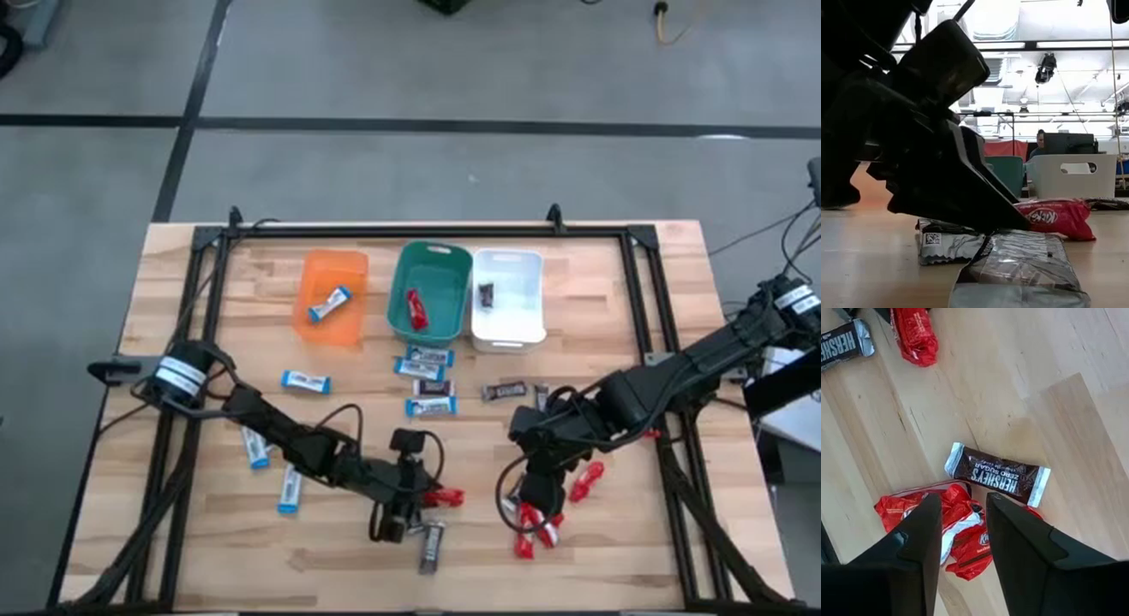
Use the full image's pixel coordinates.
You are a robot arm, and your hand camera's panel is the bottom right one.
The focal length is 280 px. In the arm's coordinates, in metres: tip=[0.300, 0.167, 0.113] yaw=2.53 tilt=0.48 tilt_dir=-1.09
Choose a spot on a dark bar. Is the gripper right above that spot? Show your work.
Dark bar: at (1001, 475)
Going straight down, the gripper lands at: (1019, 467)
Gap right in the picture ≈ -0.012 m
Gap up in the picture ≈ -0.006 m
Picture right, in the arm's axes = (cos(yaw), sin(yaw)) = (cos(2.53), sin(2.53)) = (-0.819, 0.574)
Picture up, in the arm's axes = (-sin(yaw), cos(yaw)) = (-0.574, -0.819)
Move = gap right × picture right + gap up × picture up = -0.012 × (-0.819, 0.574) + (-0.006) × (-0.574, -0.819) = (0.013, -0.002) m
Goal = tip + move = (0.300, 0.167) + (0.013, -0.002) = (0.313, 0.165) m
Distance to move = √(0.013² + (-0.002)²) = 0.013 m
Lined up (within 0.02 m)? 0.013 < 0.02, so yes
